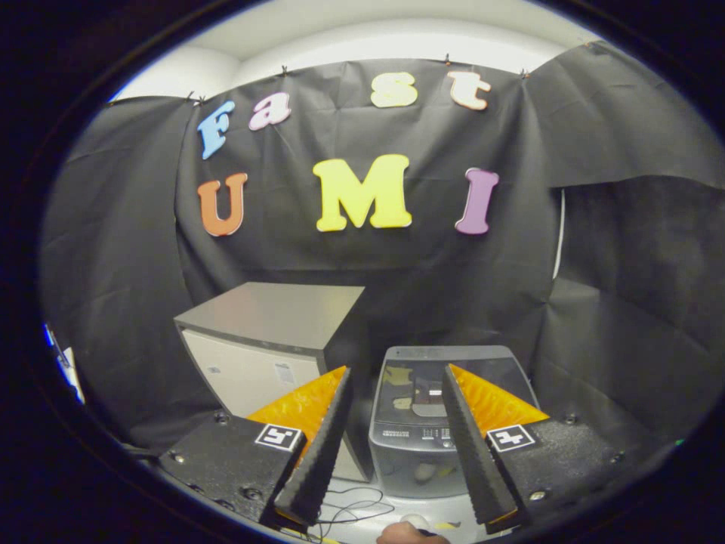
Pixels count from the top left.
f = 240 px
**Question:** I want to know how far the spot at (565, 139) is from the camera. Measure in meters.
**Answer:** 0.468

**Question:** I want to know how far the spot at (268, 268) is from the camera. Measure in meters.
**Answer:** 0.831

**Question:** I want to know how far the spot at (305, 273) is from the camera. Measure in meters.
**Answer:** 0.812

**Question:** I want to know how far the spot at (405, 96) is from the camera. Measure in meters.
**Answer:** 0.546

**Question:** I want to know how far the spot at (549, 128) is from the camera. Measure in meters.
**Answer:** 0.475

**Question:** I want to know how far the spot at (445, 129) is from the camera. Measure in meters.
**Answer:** 0.564

